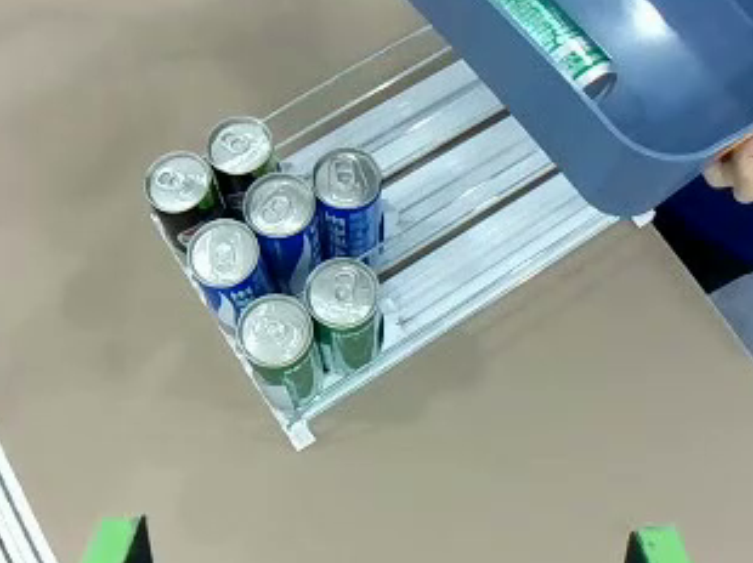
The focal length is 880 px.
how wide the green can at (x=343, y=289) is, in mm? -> 45 mm
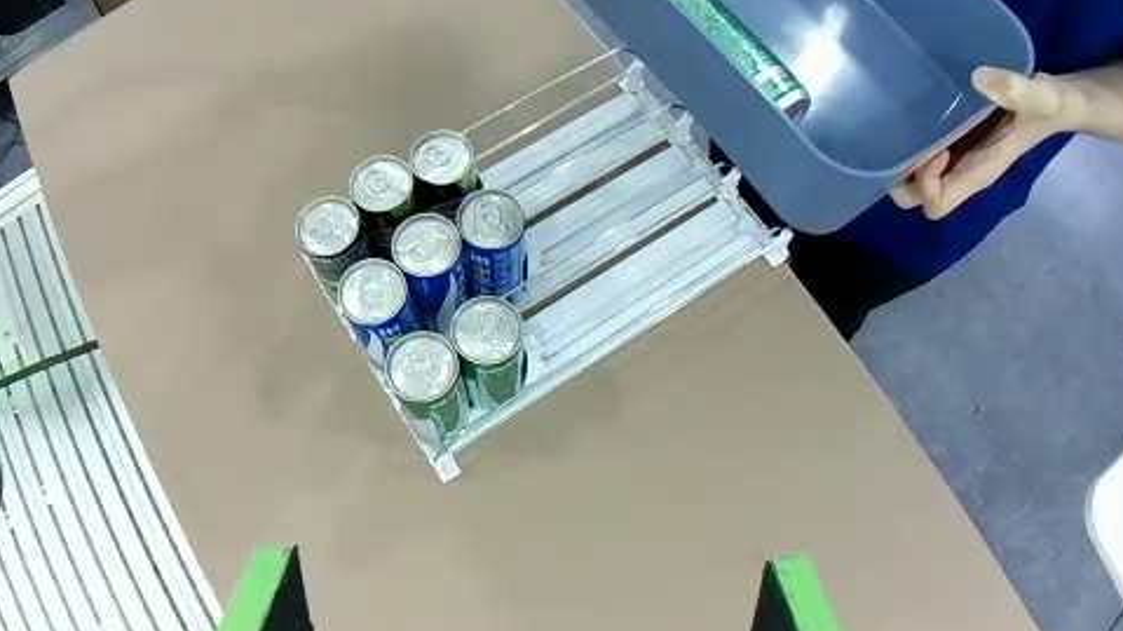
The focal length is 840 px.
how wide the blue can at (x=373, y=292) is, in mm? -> 48 mm
